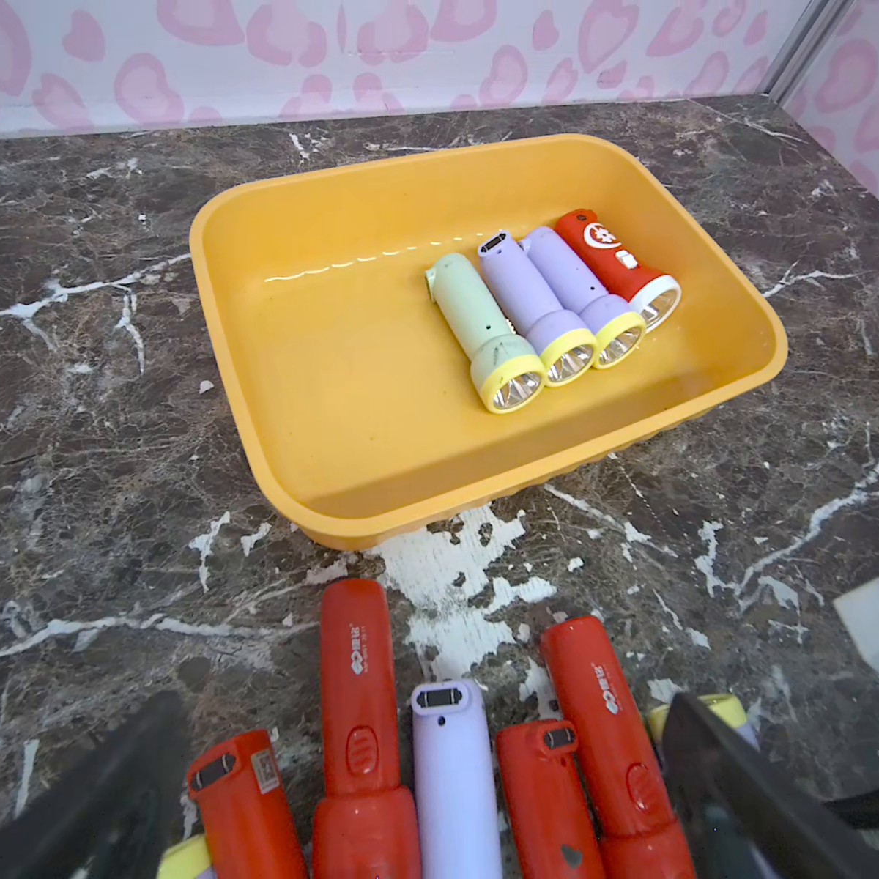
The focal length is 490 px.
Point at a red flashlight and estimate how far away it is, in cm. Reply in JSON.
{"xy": [641, 847], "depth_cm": 21.1}
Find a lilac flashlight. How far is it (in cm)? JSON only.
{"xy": [553, 327], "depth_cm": 33.9}
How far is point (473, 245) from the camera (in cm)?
42.5
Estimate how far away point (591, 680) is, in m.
0.241
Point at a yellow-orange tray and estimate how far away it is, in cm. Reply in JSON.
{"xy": [377, 447], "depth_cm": 32.7}
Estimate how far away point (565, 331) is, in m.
0.333
